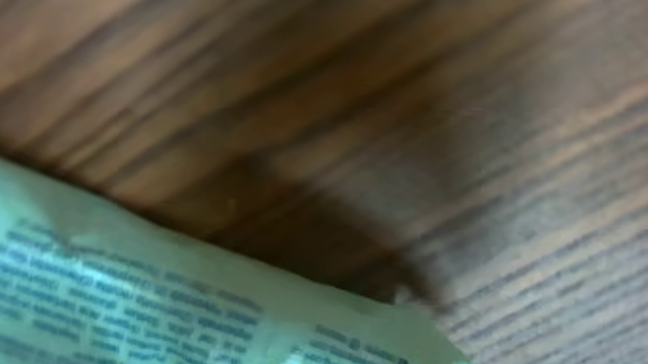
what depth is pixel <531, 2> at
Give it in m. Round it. ~0.10 m
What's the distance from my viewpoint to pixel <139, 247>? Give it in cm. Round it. ~10 cm
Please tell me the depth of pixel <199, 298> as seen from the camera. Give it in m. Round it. ~0.10 m
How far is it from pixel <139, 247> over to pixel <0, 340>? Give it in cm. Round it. ~3 cm
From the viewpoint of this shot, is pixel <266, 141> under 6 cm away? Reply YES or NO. NO
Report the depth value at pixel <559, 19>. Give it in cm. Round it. ~10 cm
